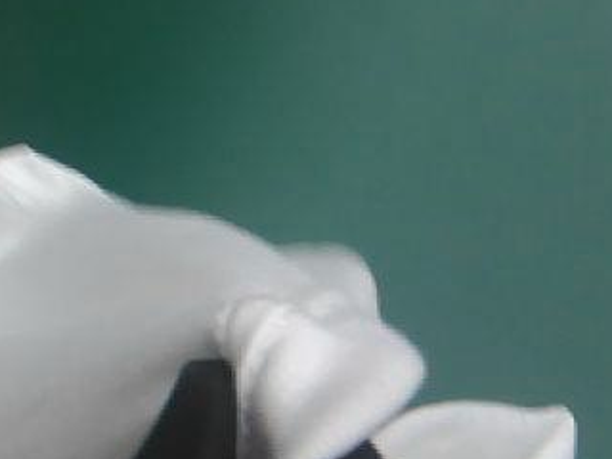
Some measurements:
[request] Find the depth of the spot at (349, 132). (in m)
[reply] 0.511 meters
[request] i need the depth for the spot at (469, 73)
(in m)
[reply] 0.529 meters
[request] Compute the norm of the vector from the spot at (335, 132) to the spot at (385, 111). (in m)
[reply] 0.031 meters
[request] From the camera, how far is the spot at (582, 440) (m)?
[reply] 0.458 meters
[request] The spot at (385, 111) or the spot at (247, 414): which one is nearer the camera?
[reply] The spot at (247, 414)
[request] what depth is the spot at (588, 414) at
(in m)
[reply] 0.463 meters
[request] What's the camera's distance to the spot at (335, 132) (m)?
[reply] 0.510 meters
